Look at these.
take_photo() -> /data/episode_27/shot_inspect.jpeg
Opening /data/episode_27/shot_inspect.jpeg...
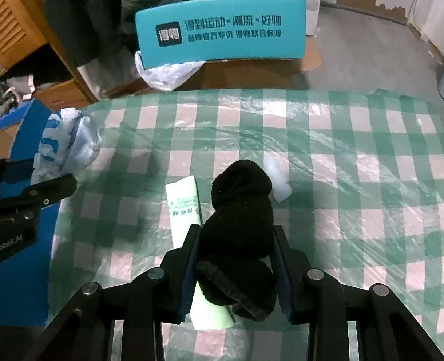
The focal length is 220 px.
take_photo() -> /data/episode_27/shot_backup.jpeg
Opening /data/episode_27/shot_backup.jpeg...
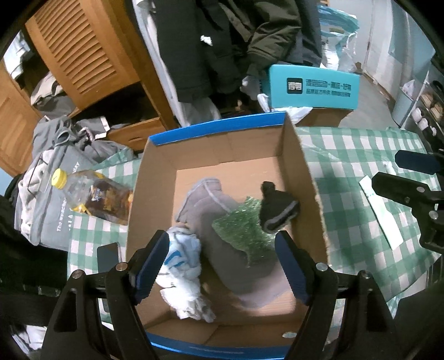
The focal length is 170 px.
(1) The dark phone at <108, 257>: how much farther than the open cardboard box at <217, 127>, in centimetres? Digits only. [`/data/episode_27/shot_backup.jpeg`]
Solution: 4.7
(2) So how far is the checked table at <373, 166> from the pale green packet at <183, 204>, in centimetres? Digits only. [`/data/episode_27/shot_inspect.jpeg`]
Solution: 23.8
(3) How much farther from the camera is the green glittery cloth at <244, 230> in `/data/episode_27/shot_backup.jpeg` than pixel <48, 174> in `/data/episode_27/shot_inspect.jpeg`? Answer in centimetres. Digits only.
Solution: 7.3
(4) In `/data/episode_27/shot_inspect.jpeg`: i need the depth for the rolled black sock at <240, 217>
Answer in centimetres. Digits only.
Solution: 11.3
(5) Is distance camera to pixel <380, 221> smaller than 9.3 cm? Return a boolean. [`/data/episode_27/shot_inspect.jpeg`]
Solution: False
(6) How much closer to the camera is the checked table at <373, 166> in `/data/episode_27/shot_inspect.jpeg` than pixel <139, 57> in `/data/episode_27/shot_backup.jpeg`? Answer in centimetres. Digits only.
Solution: 21.5
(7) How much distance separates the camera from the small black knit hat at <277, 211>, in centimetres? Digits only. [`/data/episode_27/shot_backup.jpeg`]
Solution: 21.8
